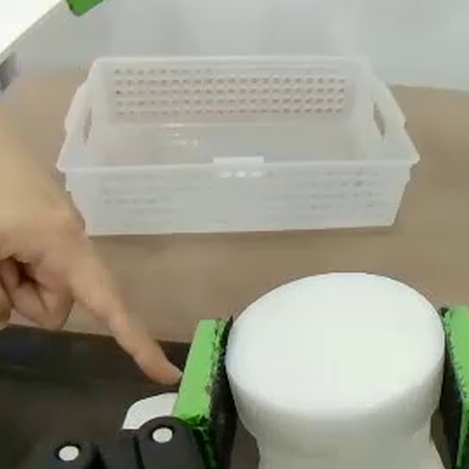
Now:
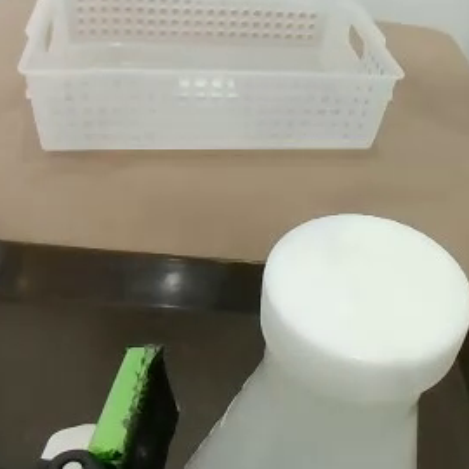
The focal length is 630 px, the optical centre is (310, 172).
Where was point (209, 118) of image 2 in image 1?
[237, 205]
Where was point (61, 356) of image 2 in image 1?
[98, 433]
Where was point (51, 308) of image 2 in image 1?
[90, 389]
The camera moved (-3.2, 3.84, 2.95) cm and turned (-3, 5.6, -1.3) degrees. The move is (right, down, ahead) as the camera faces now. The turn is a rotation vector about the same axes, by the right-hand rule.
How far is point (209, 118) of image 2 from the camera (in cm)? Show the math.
In image 1: (237, 205)
Lens distortion: small
Without the rotation = (237, 205) rotated by (3, -5.6, 1.3) degrees = (173, 170)
Disparity in y = 170 - 118 = 52 px
Pixels from centre = 170 - 172 = -2 px
Depth = (focal length * move down - pixels from centre * move ahead) / disparity = (630 * 3.84 - (-2) * 2.95) / 52 = (2419.2 - (-5.9)) / 52 = 2425.1 / 52 = 46.6 cm
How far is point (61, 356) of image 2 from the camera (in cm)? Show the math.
In image 1: (98, 433)
Lens distortion: too large to triangulate
Depth: about 30.7 cm
